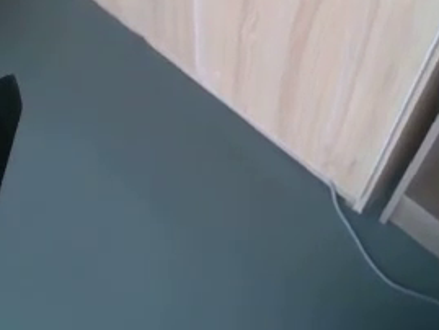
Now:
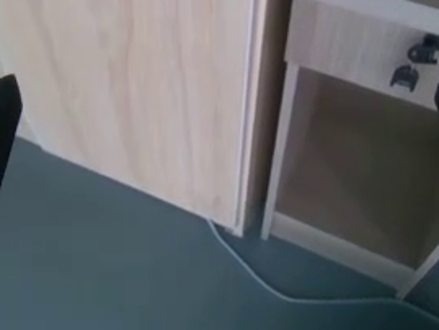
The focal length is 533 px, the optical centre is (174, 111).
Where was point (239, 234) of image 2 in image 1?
[358, 210]
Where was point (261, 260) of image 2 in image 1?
[375, 242]
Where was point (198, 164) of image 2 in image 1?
[349, 122]
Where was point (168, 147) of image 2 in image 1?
[325, 99]
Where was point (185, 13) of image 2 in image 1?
out of view
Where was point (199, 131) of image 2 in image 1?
[365, 87]
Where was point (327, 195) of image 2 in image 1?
out of view
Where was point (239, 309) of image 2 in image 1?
[340, 276]
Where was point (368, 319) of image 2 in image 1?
out of view
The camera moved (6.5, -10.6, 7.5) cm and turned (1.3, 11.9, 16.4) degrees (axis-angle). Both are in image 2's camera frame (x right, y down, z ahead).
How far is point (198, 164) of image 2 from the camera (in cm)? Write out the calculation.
In image 1: (349, 122)
Lens distortion: small
Corrected for the turn = (349, 122) rotated by (-1.3, -11.9, -16.4) degrees = (232, 101)
Parallax in y = 101 - 164 = -63 px
Pixels from centre = 101 - 111 = -10 px
Depth = (focal length · move down - pixels from centre · move ahead) / parallax = (533 · (-10.6) - (-10) · 7.5) / (-63) = (-5649.8 - (-75)) / (-63) = -5574.8 / (-63) = 88.5 cm
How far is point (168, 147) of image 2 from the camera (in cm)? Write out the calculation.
In image 1: (325, 99)
Lens distortion: small
Corrected for the turn = (325, 99) rotated by (-1.3, -11.9, -16.4) degrees = (204, 86)
Parallax in y = 86 - 147 = -61 px
Pixels from centre = 86 - 111 = -25 px
Depth = (focal length · move down - pixels from centre · move ahead) / parallax = (533 · (-10.6) - (-25) · 7.5) / (-61) = (-5649.8 - (-187.5)) / (-61) = -5462.3 / (-61) = 89.5 cm
